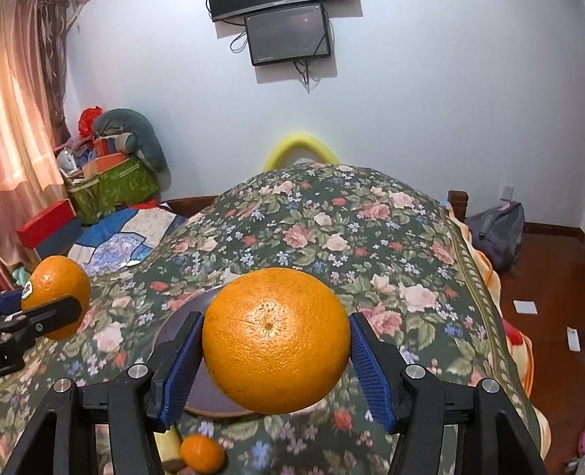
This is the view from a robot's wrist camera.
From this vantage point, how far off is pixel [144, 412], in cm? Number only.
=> 5.5
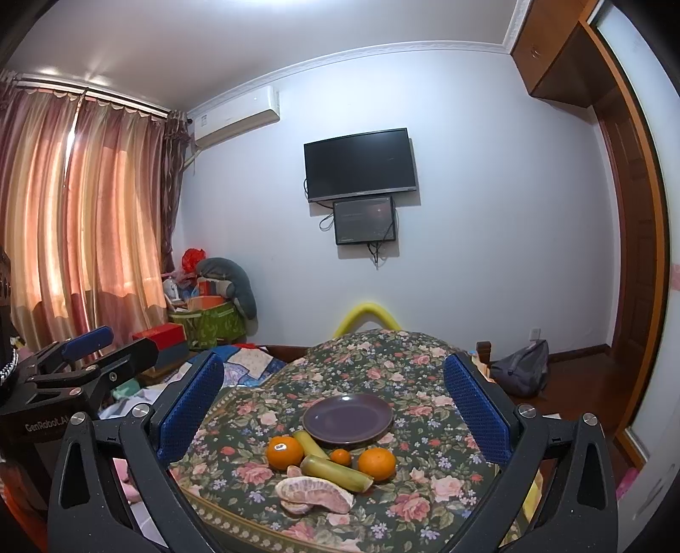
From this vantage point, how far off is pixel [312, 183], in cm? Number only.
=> 171.6
